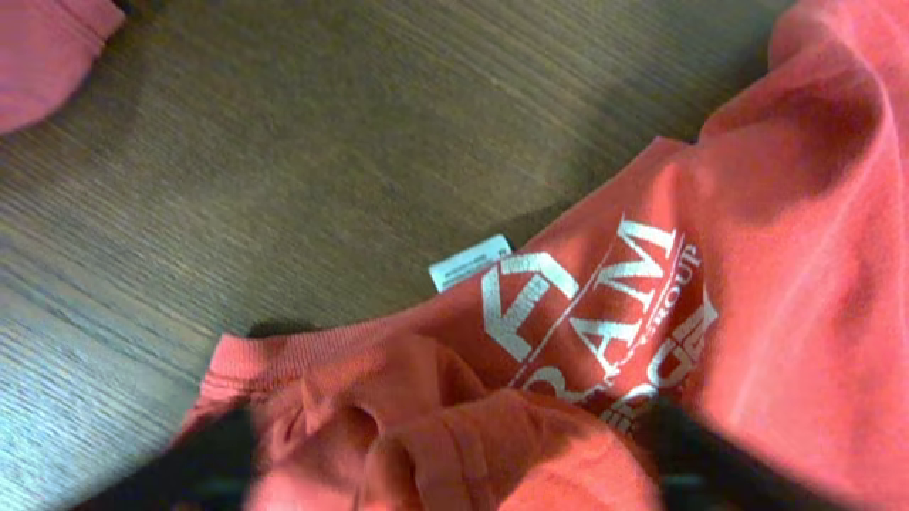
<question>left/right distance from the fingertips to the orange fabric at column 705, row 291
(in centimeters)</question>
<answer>Best guess: 8.2 cm to the right.</answer>
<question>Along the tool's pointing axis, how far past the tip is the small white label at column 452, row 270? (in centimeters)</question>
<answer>I'd say 9.2 cm.</answer>
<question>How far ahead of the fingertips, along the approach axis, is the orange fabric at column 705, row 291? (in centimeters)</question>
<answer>Still 5.9 cm.</answer>
